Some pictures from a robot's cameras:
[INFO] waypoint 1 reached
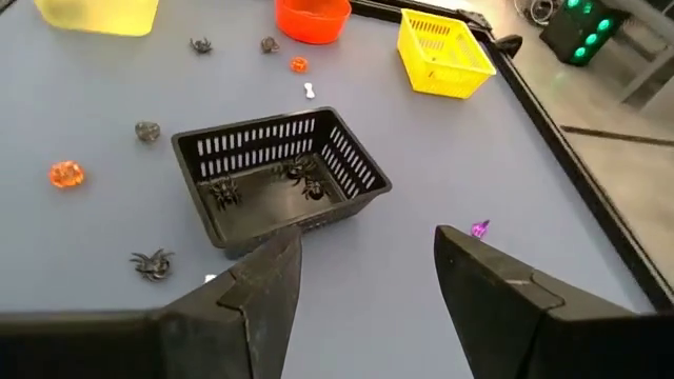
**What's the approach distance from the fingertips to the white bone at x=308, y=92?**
14.0 inches

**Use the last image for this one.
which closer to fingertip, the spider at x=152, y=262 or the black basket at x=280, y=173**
the spider

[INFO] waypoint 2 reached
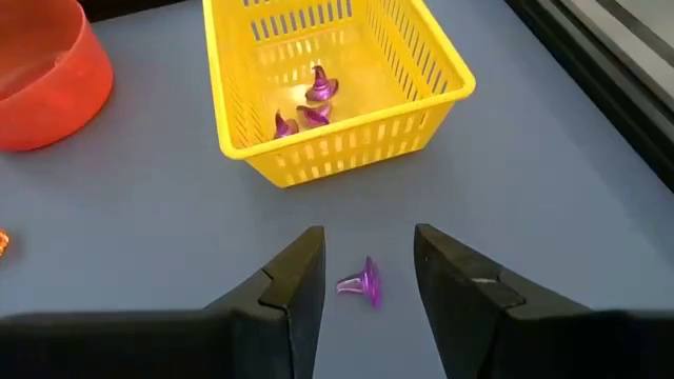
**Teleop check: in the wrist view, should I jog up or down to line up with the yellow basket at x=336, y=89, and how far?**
1.4 inches up

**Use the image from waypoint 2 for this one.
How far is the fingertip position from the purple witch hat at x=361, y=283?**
2.6 inches

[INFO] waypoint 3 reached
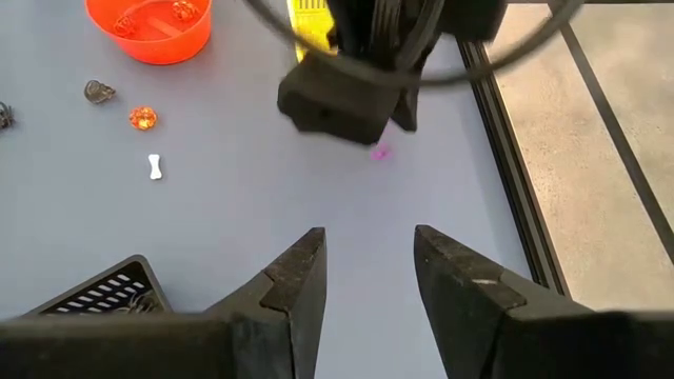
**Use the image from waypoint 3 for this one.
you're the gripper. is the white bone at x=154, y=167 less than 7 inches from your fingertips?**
nope

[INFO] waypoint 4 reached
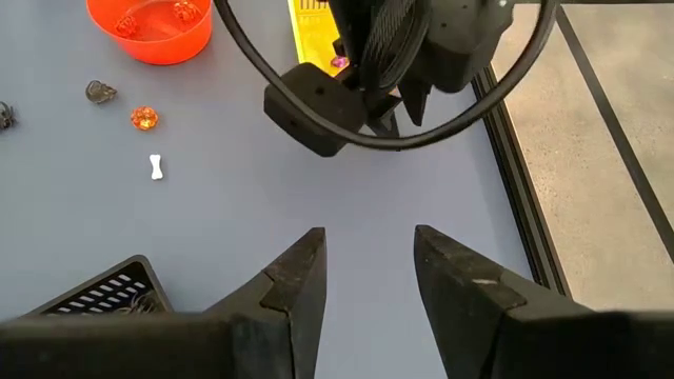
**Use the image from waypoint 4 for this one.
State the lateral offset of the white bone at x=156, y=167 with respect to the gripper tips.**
7.1 inches left

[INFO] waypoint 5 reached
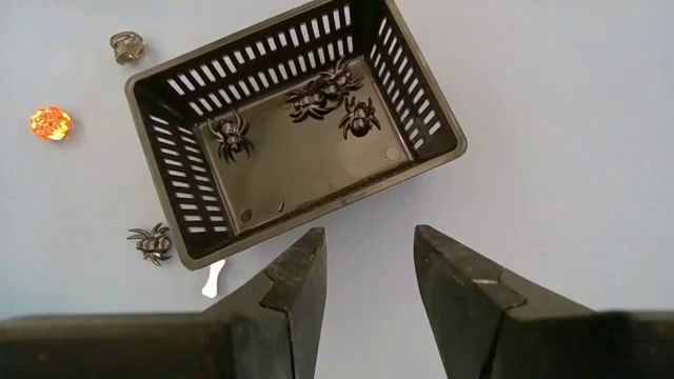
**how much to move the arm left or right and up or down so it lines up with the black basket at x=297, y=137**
1.4 inches left, 0.3 inches up

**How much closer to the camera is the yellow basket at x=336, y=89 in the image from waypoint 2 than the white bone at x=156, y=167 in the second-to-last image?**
3.9 inches

